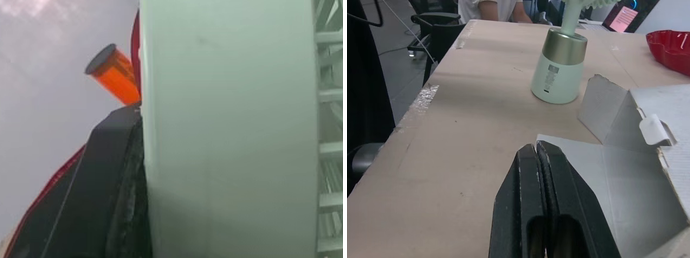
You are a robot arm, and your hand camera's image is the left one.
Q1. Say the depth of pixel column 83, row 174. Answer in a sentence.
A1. The camera is 6.8 cm from pixel column 83, row 174.

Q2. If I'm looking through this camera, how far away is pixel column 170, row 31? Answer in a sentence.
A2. The depth is 6.5 cm.

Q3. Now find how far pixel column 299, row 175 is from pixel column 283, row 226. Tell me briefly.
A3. Looks like 0.8 cm.

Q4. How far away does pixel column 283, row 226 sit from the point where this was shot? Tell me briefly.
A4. Looks like 6.6 cm.

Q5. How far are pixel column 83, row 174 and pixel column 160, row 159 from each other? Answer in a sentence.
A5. That's roughly 1.1 cm.

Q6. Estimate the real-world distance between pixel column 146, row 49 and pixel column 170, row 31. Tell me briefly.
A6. Close to 0.4 cm.

